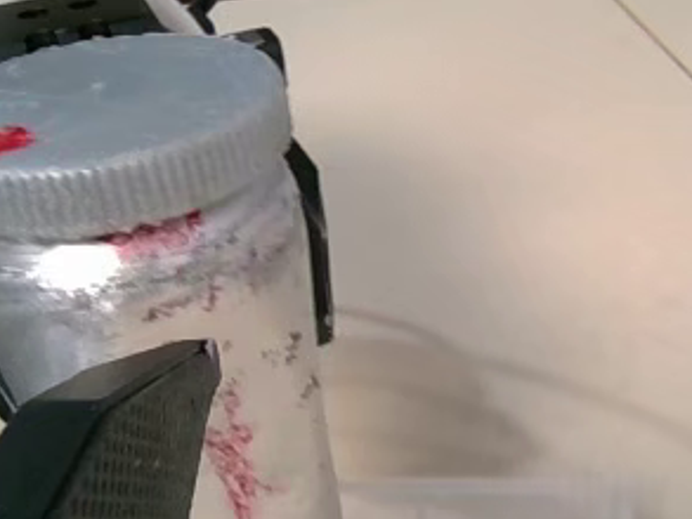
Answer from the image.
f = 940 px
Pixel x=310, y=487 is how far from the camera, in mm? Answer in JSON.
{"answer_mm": 158}
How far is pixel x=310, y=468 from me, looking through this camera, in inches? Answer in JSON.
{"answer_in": 6.2}
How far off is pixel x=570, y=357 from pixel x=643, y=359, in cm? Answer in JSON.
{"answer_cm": 2.9}
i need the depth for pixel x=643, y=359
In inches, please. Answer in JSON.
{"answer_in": 14.2}
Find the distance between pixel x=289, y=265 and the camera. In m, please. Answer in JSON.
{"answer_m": 0.142}
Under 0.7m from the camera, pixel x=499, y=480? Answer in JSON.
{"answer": true}
